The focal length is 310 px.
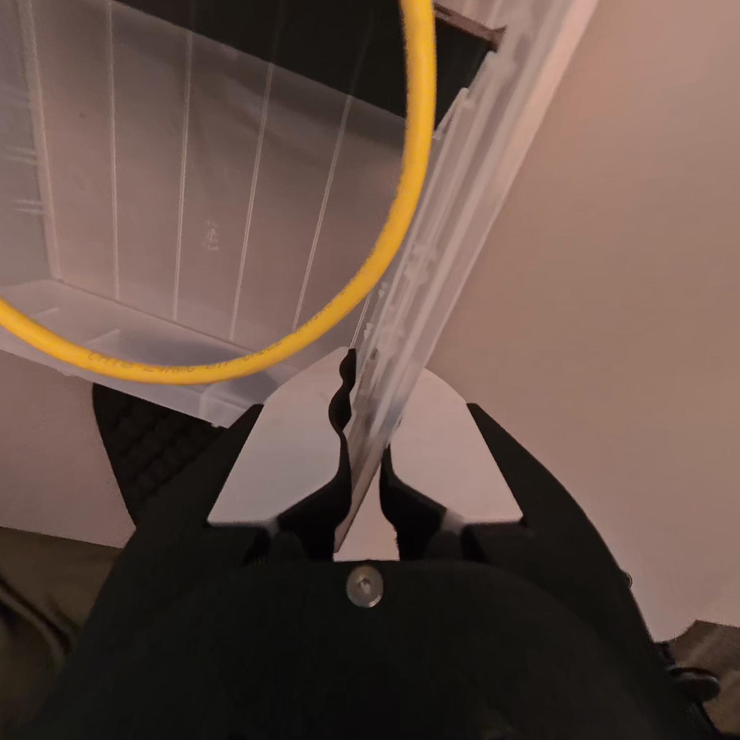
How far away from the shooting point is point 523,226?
14.6cm

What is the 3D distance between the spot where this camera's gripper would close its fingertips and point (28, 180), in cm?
19.1

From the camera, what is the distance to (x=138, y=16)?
0.13 meters

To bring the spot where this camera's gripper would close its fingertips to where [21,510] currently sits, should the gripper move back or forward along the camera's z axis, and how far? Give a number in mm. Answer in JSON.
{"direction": "forward", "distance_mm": 131}

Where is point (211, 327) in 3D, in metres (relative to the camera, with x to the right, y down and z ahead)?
(-0.093, -0.025, 0.183)

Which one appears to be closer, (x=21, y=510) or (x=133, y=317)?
(x=133, y=317)

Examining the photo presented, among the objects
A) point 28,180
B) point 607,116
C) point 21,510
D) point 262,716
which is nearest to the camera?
point 262,716

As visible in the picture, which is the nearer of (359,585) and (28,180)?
(359,585)

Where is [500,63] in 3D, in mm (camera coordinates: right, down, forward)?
(28, -65, 65)

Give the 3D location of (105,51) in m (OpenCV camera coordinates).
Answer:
(-0.114, -0.137, 0.133)

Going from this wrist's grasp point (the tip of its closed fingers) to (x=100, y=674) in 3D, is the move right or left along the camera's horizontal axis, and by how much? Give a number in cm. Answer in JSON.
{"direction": "left", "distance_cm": 3.7}

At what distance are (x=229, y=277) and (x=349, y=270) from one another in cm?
6.7

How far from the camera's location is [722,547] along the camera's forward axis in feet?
0.69

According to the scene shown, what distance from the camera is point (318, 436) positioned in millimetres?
84

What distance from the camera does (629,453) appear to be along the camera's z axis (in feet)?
0.62

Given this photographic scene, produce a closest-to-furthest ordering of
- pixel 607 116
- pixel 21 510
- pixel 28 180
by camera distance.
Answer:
pixel 607 116, pixel 28 180, pixel 21 510

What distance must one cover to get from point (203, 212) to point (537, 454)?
0.769 ft

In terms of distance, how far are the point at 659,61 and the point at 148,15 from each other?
0.665 ft

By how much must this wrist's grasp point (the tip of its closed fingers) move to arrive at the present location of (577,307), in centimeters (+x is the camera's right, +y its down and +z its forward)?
(10.7, -2.5, 1.2)

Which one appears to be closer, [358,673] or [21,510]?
[358,673]

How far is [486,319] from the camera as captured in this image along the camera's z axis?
165 mm

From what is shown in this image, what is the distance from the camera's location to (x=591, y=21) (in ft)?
0.38

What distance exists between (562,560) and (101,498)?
1.096ft

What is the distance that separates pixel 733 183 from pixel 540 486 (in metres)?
0.17

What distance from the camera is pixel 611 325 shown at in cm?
15.9

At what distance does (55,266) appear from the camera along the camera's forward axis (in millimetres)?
176

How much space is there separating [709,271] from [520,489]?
162 mm
